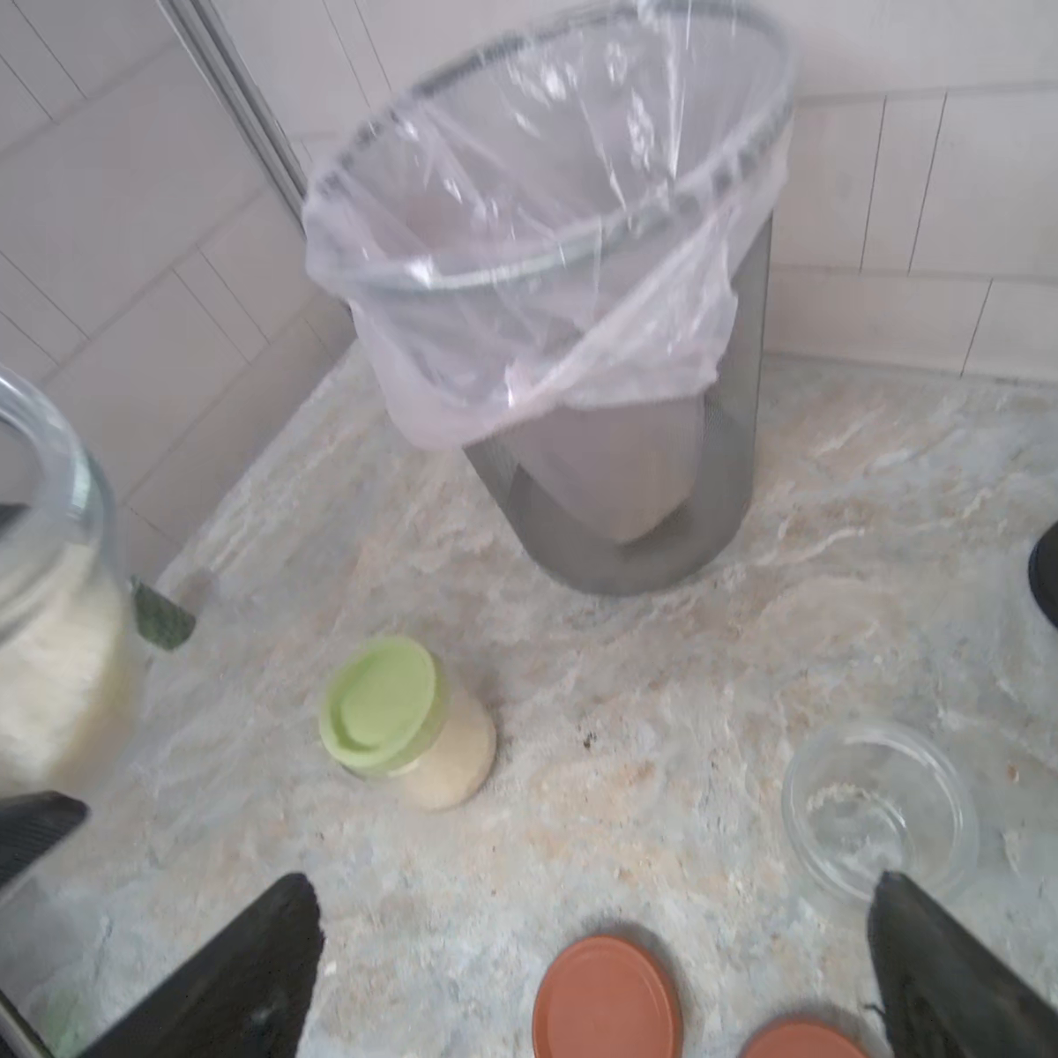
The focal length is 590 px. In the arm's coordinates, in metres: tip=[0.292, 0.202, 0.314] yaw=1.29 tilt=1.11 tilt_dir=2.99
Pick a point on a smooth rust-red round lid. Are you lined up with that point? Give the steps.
Smooth rust-red round lid: at (607, 1008)
Spot straight below the gripper: (720, 994)
Offset right in the picture ≈ -0.064 m
Offset up in the picture ≈ -0.006 m
Picture right, in the arm's axes = (cos(yaw), sin(yaw)) = (cos(1.29), sin(1.29)) = (0.277, 0.961)
Picture up, in the arm's axes = (-sin(yaw), cos(yaw)) = (-0.961, 0.277)
Move = offset right × picture right + offset up × picture up = -0.064 × (0.277, 0.961) + (-0.006) × (-0.961, 0.277) = (-0.012, -0.063) m
Goal = tip + move = (0.292, 0.202) + (-0.012, -0.063) = (0.280, 0.139) m
Distance to move = √((-0.012)² + (-0.063)²) = 0.064 m
Lined up (within 0.02 m)? 0.064 ≥ 0.02, so no
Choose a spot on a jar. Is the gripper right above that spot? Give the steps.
Jar: at (407, 729)
Spot straight below the gripper: (720, 994)
Offset right in the picture ≈ -0.158 m
Offset up in the picture ≈ 0.115 m
Picture right, in the arm's axes = (cos(yaw), sin(yaw)) = (cos(1.29), sin(1.29)) = (0.277, 0.961)
Picture up, in the arm's axes = (-sin(yaw), cos(yaw)) = (-0.961, 0.277)
Move = offset right × picture right + offset up × picture up = -0.158 × (0.277, 0.961) + 0.115 × (-0.961, 0.277) = (-0.154, -0.120) m
Goal = tip + move = (0.292, 0.202) + (-0.154, -0.120) = (0.138, 0.082) m
Distance to move = √((-0.154)² + (-0.120)²) = 0.195 m
Lined up (within 0.02 m)? 0.195 ≥ 0.02, so no
